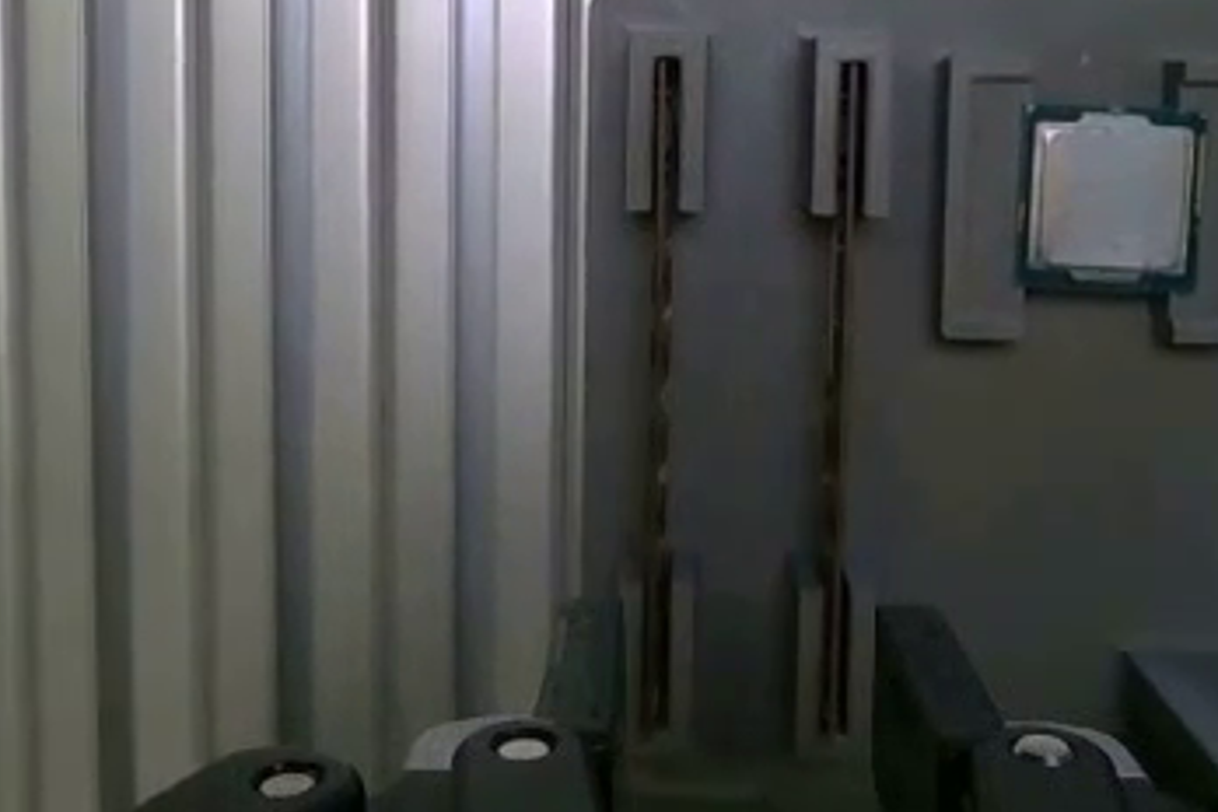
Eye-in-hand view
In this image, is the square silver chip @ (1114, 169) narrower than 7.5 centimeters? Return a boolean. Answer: true
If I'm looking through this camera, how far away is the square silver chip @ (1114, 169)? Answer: 27.5 centimeters
